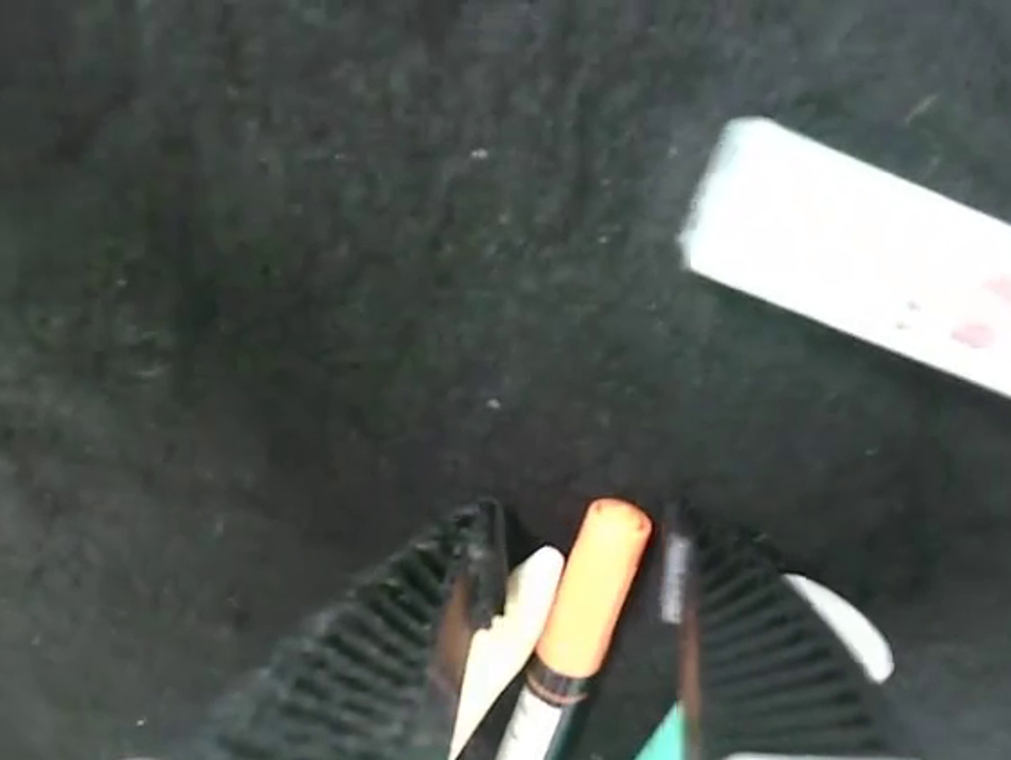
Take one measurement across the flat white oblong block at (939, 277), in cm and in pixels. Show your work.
True span ≈ 1.9 cm
Edge pixels: (908, 357), (967, 208)
Span in pixels = √((967 − 908)² + (357 − 208)²) = 160 px
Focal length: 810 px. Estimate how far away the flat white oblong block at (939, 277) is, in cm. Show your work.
Depth = focal length × true span ÷ span in pixels = 810 × 1.9 ÷ 160 = 9.6 cm
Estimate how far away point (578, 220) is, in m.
0.11
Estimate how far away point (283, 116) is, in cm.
10.9
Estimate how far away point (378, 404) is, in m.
0.12
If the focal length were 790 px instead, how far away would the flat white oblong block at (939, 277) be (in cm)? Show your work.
Depth = focal length × true span ÷ span in pixels = 790 × 1.9 ÷ 160 = 9.4 cm
